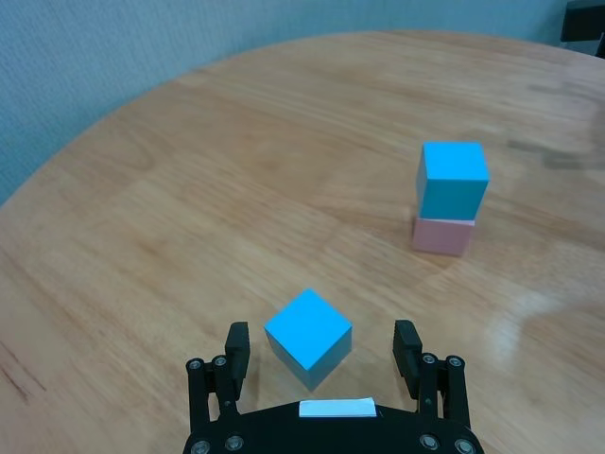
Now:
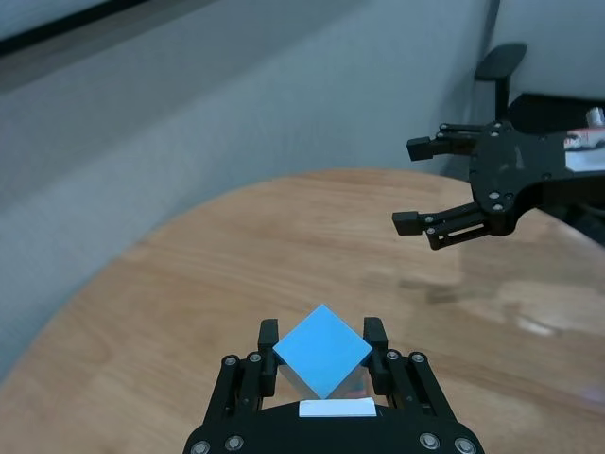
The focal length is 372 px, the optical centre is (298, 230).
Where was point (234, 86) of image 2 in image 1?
out of view
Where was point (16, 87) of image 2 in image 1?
out of view
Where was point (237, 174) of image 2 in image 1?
[313, 28]
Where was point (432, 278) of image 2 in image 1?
[551, 144]
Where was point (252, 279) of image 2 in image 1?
[326, 117]
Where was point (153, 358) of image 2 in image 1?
[203, 173]
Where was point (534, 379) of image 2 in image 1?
out of view
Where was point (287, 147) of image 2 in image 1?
[372, 15]
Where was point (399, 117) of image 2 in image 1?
[493, 27]
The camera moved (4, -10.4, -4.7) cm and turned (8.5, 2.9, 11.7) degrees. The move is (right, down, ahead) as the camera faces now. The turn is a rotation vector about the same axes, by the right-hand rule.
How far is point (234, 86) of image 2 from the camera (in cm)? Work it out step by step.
Same point in image 1: out of view, so can't triangulate
Depth by eye ≈ 51.4 cm
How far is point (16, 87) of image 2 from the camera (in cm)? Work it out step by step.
Same point in image 1: out of view, so can't triangulate
Depth by eye ≈ 33.6 cm
